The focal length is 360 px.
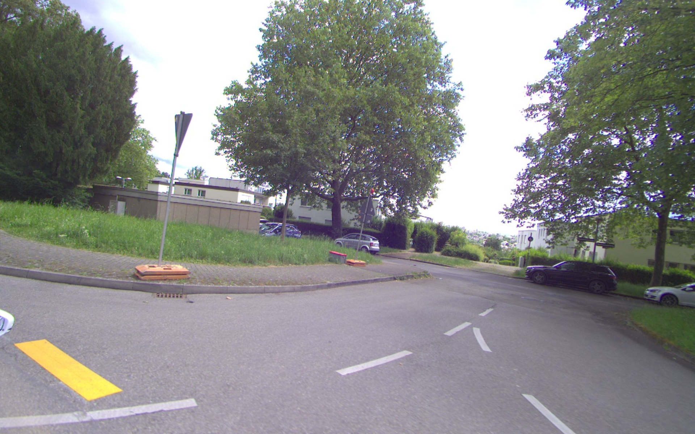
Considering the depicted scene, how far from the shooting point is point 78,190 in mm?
17486

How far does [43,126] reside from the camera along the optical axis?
1446 cm

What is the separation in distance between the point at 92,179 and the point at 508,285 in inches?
796

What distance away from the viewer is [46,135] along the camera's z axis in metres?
14.7

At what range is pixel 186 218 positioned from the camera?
16.5 m

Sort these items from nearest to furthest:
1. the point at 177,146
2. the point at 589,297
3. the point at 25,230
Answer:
the point at 177,146
the point at 25,230
the point at 589,297

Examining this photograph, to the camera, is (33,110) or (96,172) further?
(96,172)

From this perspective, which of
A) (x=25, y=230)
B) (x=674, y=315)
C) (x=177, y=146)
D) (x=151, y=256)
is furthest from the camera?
(x=674, y=315)

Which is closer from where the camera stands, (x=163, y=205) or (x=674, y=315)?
(x=674, y=315)

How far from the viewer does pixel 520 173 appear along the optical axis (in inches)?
1018

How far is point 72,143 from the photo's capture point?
15.0m

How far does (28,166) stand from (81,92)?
4.01m

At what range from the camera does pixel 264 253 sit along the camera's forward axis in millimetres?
10631

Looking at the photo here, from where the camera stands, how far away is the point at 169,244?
8887mm

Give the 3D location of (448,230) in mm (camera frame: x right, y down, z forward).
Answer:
(11326, 434, 40743)

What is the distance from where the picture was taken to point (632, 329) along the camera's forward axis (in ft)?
31.9

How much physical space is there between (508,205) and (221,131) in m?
23.0

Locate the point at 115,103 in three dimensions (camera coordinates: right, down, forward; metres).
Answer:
(-10.52, -5.32, 16.07)

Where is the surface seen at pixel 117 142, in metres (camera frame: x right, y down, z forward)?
(-10.74, -3.75, 16.52)

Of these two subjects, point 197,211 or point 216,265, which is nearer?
point 216,265

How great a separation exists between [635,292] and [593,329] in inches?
648

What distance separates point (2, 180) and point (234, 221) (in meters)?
9.78

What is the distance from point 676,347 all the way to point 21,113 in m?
22.0
